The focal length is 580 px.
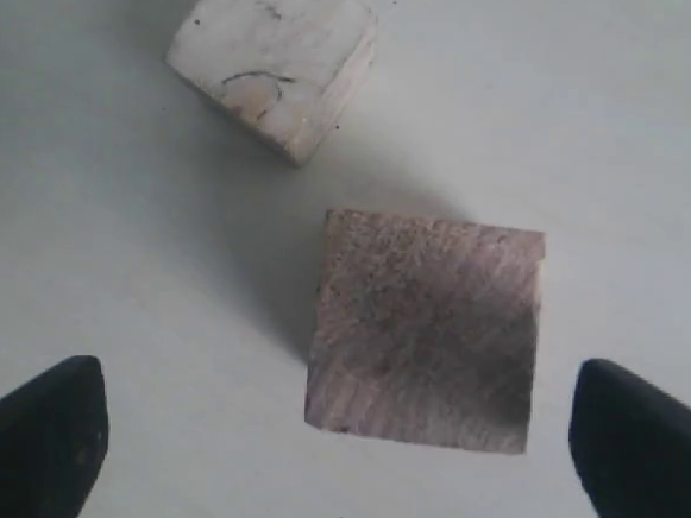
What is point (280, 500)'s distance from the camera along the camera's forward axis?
183 millimetres

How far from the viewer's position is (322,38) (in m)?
0.14

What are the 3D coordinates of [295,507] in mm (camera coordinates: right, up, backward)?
(-15, -76, -183)

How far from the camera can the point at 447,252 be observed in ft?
0.41

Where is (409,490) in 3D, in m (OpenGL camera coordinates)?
(0.019, -0.070, -0.182)

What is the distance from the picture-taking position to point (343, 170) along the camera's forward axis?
18.2 cm

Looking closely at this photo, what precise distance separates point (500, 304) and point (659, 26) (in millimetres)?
117

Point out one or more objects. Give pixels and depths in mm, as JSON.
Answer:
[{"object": "smallest cube", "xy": [275, 58], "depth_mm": 143}]

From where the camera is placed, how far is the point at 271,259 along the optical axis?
0.18m

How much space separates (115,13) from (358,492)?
16.7cm

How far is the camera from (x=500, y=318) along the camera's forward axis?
0.12 m

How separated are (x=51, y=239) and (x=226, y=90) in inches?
3.22

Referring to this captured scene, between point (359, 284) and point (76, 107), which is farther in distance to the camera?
point (76, 107)

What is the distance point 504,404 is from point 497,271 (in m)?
0.03

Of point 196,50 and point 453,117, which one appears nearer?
point 196,50

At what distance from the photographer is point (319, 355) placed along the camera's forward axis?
128 millimetres

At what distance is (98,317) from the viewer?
0.18m

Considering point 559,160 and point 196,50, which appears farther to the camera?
point 559,160
